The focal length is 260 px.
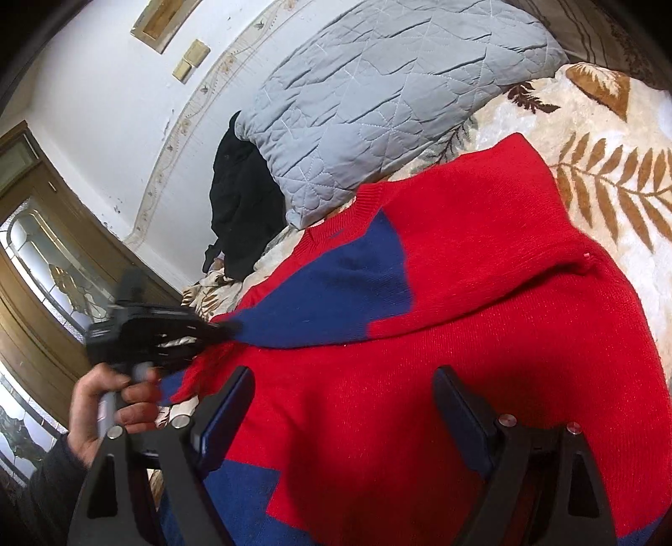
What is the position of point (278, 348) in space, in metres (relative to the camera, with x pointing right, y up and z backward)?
(-0.056, -0.048, -0.225)

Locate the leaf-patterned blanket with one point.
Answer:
(599, 168)

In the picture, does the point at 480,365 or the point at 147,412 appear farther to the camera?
the point at 147,412

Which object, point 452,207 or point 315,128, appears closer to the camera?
point 452,207

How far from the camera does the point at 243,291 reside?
1.566 feet

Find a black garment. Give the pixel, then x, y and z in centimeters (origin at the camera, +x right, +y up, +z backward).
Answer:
[240,210], at (-23.1, 19.4, -53.5)

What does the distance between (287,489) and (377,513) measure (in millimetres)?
62

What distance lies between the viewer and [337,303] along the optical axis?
7.54 inches

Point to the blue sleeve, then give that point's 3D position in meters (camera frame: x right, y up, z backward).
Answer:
(336, 294), at (-0.003, 0.001, -0.195)

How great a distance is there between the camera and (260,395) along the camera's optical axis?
0.202 m

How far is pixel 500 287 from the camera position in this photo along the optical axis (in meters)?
0.112

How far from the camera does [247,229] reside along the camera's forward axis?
1.803ft

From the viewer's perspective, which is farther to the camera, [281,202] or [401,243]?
[281,202]

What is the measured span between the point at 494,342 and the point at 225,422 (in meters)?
0.119

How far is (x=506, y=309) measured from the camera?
0.358 ft

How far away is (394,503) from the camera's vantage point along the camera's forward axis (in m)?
0.083

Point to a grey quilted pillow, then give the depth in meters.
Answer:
[378, 96], 0.267 meters

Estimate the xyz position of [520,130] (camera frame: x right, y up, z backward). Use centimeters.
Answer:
(17.5, 16.1, -16.8)

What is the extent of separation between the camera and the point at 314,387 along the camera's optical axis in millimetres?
167

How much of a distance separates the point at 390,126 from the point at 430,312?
26.5 centimetres

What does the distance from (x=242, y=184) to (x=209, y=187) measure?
0.500 meters
